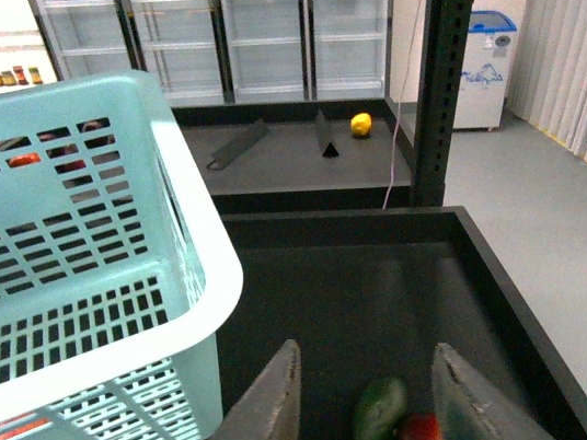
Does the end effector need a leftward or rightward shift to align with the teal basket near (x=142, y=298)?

left

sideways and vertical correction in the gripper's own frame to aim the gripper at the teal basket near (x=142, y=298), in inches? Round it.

8 inches left / 7 inches down

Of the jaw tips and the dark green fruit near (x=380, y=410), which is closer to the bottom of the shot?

the dark green fruit near (x=380, y=410)

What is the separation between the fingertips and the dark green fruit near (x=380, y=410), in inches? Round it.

17 inches

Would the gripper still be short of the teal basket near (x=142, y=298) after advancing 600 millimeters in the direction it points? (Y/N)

N

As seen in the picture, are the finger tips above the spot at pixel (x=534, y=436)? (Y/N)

Y

